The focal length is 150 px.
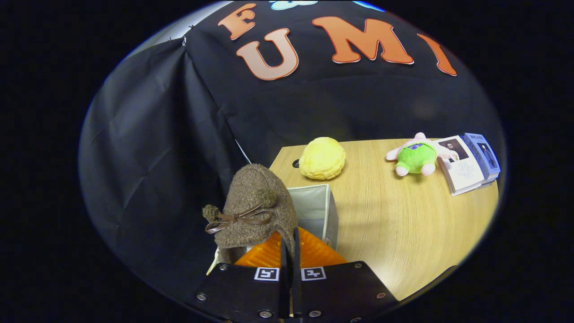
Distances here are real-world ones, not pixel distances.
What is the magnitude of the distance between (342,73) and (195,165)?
874 millimetres

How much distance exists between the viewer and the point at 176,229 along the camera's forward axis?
520 mm

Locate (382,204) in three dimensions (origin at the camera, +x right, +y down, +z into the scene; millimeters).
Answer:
(259, 121, 345)

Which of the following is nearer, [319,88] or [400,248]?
[400,248]

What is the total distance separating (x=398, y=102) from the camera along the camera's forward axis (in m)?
0.438

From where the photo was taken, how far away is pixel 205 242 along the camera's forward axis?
0.645 metres

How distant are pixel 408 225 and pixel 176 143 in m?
0.999

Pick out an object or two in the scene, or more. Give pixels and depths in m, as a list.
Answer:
- grey fabric storage box (319, 207): 0.308 m
- yellow bun-shaped plush (322, 158): 0.443 m
- brown fuzzy shoe (253, 206): 0.137 m
- wooden table (403, 224): 0.271 m

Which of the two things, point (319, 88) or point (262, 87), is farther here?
point (262, 87)

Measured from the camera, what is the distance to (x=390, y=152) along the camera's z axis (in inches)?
17.19

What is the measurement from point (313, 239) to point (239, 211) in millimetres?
77

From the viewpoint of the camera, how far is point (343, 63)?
1.370 ft

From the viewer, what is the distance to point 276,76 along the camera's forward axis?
22.27 inches

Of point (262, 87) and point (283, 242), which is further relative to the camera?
point (262, 87)

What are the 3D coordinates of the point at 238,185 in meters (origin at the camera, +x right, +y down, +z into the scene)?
(-0.061, 0.024, 0.163)

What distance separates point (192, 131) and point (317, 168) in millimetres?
697

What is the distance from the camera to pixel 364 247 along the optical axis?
0.281m

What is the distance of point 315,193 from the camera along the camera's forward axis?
27.7cm
